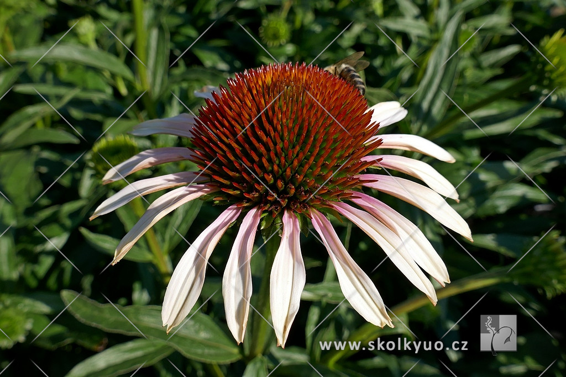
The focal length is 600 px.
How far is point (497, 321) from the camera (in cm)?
20.8
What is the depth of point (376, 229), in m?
0.141
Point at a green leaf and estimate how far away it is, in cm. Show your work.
Position in the image: (151, 327)
Edge pixels: (61, 297), (239, 352)
Size in the image = √((239 − 61)² + (352 − 297)²) = 186 px
Actual size ≈ 5.3 cm
Depth = focal length × actual size / size in the image = 600 × 5.3 / 186 = 17.1 cm
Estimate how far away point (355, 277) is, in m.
0.133
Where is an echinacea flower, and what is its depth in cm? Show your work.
Position in the image: (290, 187)
Edge pixels: (103, 179), (454, 196)
Size in the image = √((454 − 103)² + (196 − 179)²) = 351 px
Actual size ≈ 8.6 cm
Depth = focal length × actual size / size in the image = 600 × 8.6 / 351 = 14.7 cm
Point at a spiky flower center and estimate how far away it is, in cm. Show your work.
Position in the image: (284, 138)
Edge pixels: (194, 149), (376, 127)
Size in the image = √((376 − 194)² + (149 − 127)²) = 183 px
Actual size ≈ 4.6 cm
Depth = focal length × actual size / size in the image = 600 × 4.6 / 183 = 15.1 cm
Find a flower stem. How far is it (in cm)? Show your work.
Position in the image: (419, 302)
Edge pixels: (323, 358), (502, 268)
Size in the image = √((502 − 323)² + (358 − 268)²) = 200 px
Actual size ≈ 5.7 cm
Depth = focal length × actual size / size in the image = 600 × 5.7 / 200 = 17.1 cm
